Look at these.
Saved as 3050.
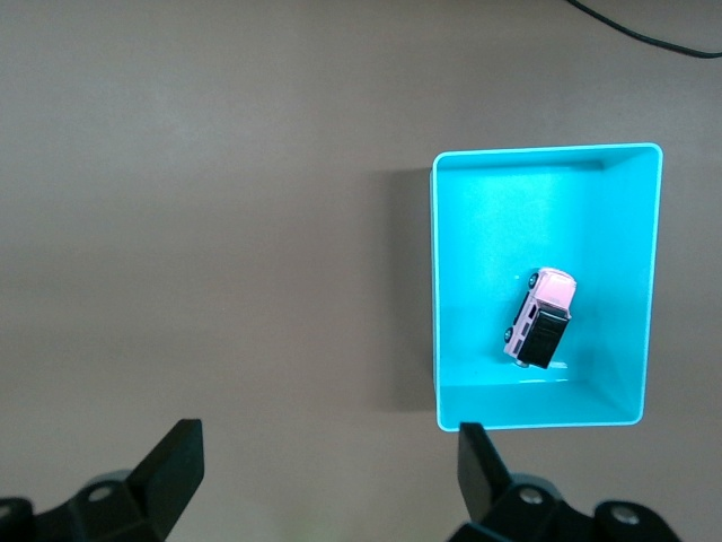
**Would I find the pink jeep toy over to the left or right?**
Right.

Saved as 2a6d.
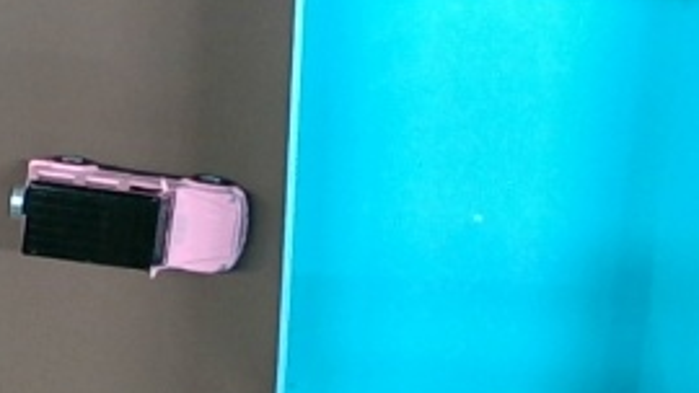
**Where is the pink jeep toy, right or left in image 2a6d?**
Left.

